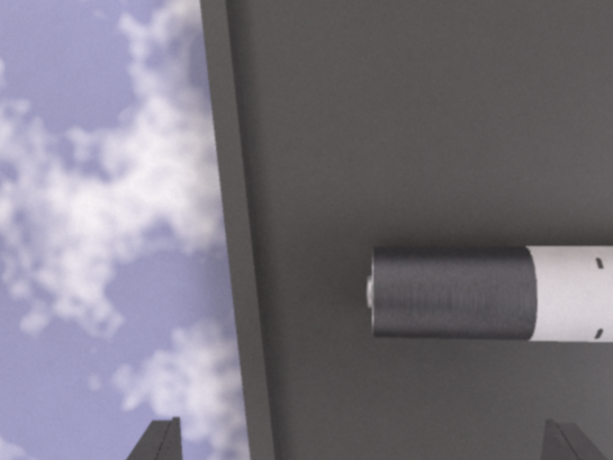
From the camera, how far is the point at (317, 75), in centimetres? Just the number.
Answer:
15.0
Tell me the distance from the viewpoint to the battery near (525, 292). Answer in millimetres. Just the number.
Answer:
128
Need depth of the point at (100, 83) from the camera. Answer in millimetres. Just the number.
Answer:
161
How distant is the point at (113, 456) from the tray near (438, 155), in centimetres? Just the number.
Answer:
11.7
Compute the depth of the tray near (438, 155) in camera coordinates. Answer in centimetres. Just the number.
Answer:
14.8
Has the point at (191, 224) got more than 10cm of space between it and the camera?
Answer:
Yes.
